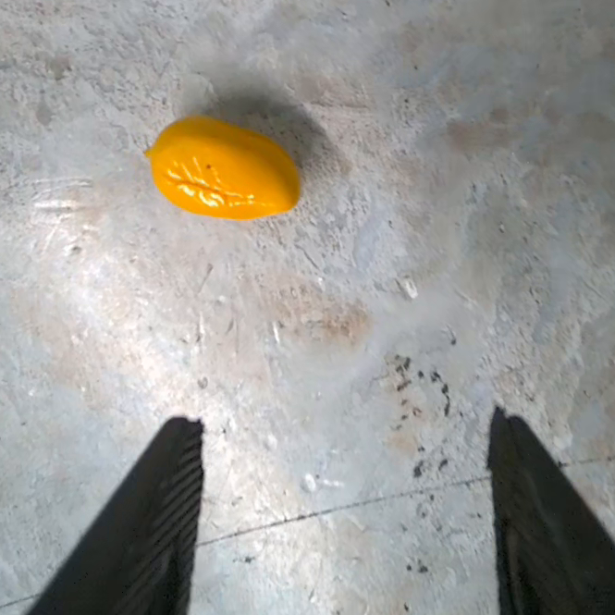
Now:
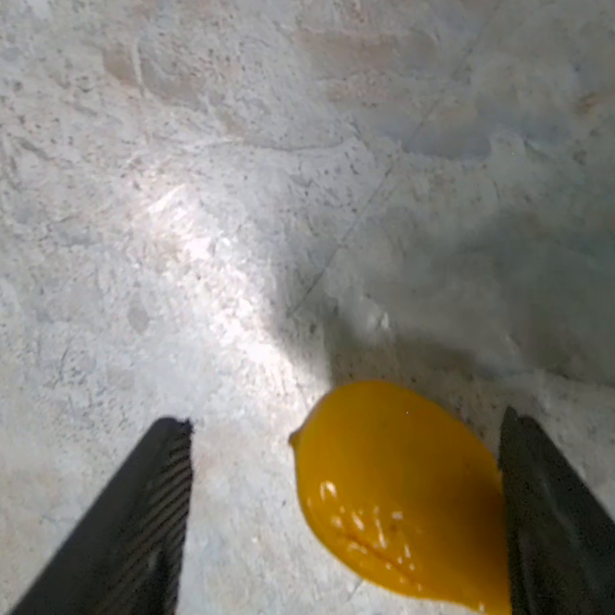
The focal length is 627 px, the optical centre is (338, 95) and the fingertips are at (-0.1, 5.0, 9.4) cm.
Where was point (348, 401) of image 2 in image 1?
[184, 126]
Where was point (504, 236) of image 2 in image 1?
[278, 21]
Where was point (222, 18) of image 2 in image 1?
out of view
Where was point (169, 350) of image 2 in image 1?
[66, 134]
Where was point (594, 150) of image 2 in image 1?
out of view
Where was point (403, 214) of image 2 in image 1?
[217, 15]
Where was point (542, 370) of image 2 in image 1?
[308, 103]
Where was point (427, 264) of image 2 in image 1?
[234, 46]
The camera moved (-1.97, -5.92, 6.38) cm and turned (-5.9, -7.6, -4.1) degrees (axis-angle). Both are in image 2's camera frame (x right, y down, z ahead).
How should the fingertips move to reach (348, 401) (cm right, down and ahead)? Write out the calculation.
In image 1: (184, 126)
Lens distortion: small
Corrected for the turn = (184, 126) rotated by (5.9, 7.6, 4.1) degrees = (270, 53)
Shift in y = 53 − 401 = -348 px
Pixels from centre = 53 − 95 = -42 px
Depth = (focal length × move down − pixels from centre × move ahead) ÷ shift = (627 × (-5.92) − (-42) × 6.38) ÷ (-348) = (-3711.84 − (-267.96)) ÷ (-348) = -3443.88 ÷ (-348) = 9.9 cm
Right of the camera ≈ 0.1 cm
Down from the camera ≈ 4.5 cm
Offset = (right, down, depth) − fingertips = (0.1, 4.5, 9.9) − (-0.1, 5.0, 9.4) = (0.2, -0.5, 0.5) cm
Between the fingers? maybe
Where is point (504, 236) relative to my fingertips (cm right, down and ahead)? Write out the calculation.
In image 1: (278, 21)
Lens distortion: small
Corrected for the turn = (278, 21) rotated by (5.9, 7.6, 4.1) degrees = (369, -46)
Shift in y = -46 − 236 = -282 px
Pixels from centre = -46 − 95 = -141 px
Depth = (focal length × move down − pixels from centre × move ahead) ÷ shift = (627 × (-5.92) − (-141) × 6.38) ÷ (-282) = (-3711.84 − (-899.58)) ÷ (-282) = -2812.26 ÷ (-282) = 10.0 cm
Right of the camera = (x − centre x) × depth ÷ focal length = (504 − 338) × 10.0 ÷ 627 = 2.6 cm
Down from the camera = (y − centre y) × depth ÷ focal length = (236 − 95) × 10.0 ÷ 627 = 2.2 cm
Offset = (right, down, depth) − fingertips = (2.6, 2.2, 10.0) − (-0.1, 5.0, 9.4) = (2.7, -2.8, 0.6) cm
Between the fingers? no
